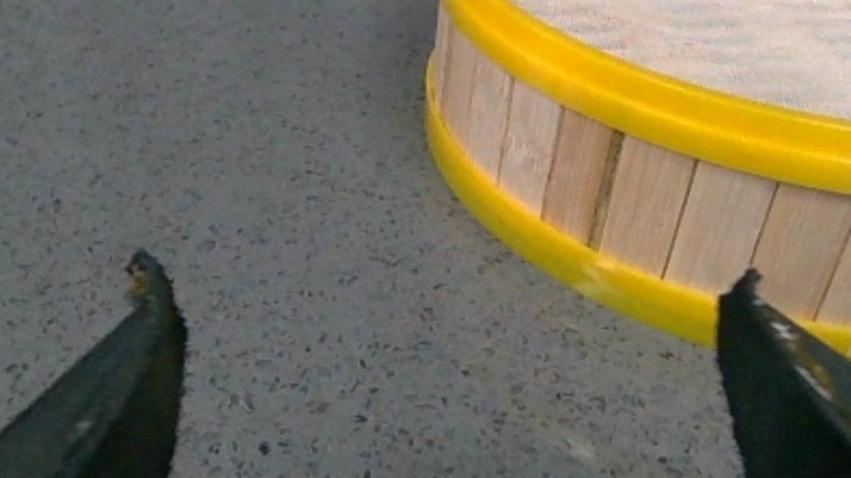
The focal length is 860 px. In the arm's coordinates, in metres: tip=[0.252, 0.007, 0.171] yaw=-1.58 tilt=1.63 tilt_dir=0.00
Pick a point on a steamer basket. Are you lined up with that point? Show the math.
Steamer basket: at (647, 186)
Spot straight below the gripper: below the image
Offset right in the image ≈ 0.060 m
Offset up in the image ≈ 0.099 m
Image right, in the arm's axes = (cos(yaw), sin(yaw)) = (cos(-1.58), sin(-1.58)) = (-0.009, -1.000)
Image up, in the arm's axes = (-sin(yaw), cos(yaw)) = (1.000, -0.009)
Move = offset right × image right + offset up × image up = 0.060 × (-0.009, -1.000) + 0.099 × (1.000, -0.009) = (0.098, -0.061) m
New position = tip + move = (0.252, 0.007) + (0.098, -0.061) = (0.350, -0.054) m
Length of the move = √(0.098² + (-0.061)²) = 0.115 m
Lined up (within 0.02 m)? 0.115 ≥ 0.02, so no
